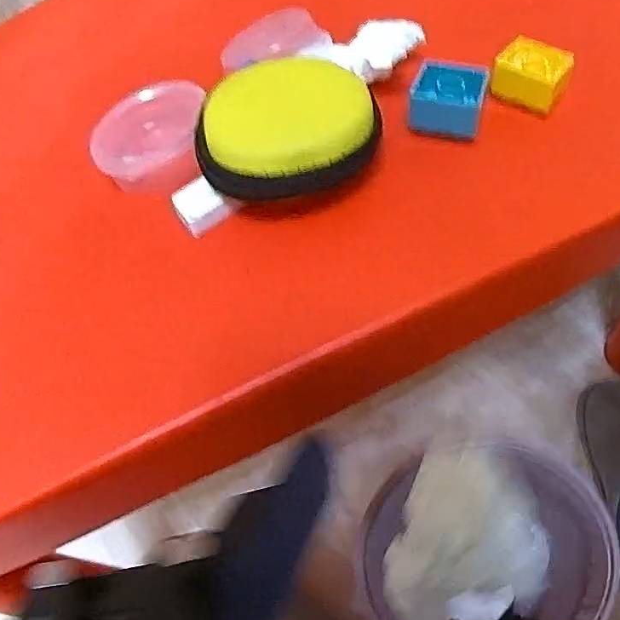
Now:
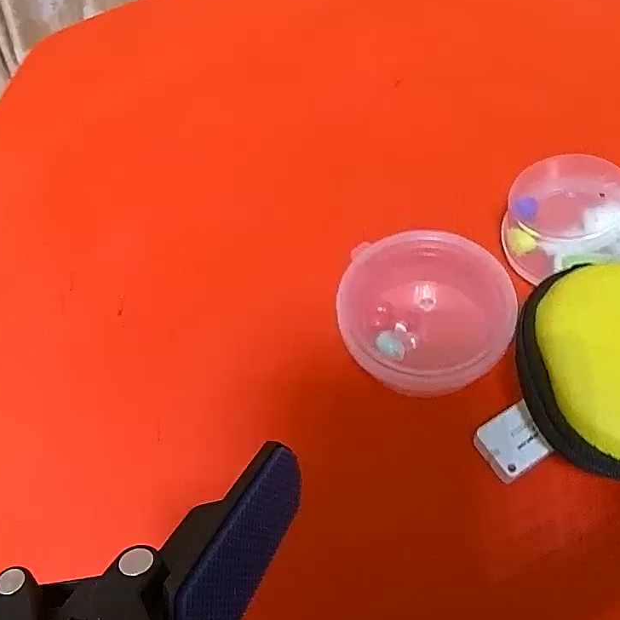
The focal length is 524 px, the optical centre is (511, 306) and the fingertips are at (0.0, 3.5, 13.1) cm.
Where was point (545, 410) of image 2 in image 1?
[203, 159]
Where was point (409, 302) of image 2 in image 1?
[139, 133]
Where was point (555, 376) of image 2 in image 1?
[209, 130]
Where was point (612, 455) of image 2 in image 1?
[251, 174]
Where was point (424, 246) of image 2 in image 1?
[153, 95]
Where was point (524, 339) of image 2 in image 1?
[200, 120]
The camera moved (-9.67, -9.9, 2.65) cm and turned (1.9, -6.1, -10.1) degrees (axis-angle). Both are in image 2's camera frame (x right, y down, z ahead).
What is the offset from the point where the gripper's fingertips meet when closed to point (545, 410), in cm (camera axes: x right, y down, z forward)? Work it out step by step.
Match in image 1: (203, 159)
Lens distortion: too large to triangulate
Depth ≈ 15.2 cm
Right of the camera = (x - centre x) * depth / focal length = (545 - 511) * 15.2 / 524 = 1.0 cm
Down from the camera = (y - centre y) * depth / focal length = (410 - 306) * 15.2 / 524 = 3.0 cm
Offset = (right, down, depth) - fingertips = (1.0, 3.0, 15.2) - (0.0, 3.5, 13.1) = (1.0, -0.5, 2.1) cm
Between the fingers? no
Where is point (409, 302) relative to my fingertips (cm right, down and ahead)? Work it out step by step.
Match in image 1: (139, 133)
Lens distortion: too large to triangulate
Depth ≈ 18.7 cm
Right of the camera = (x - centre x) * depth / focal length = (409 - 511) * 18.7 / 524 = -3.6 cm
Down from the camera = (y - centre y) * depth / focal length = (302 - 306) * 18.7 / 524 = -0.1 cm
Offset = (right, down, depth) - fingertips = (-3.6, -0.1, 18.7) - (0.0, 3.5, 13.1) = (-3.6, -3.6, 5.6) cm
Between the fingers? no
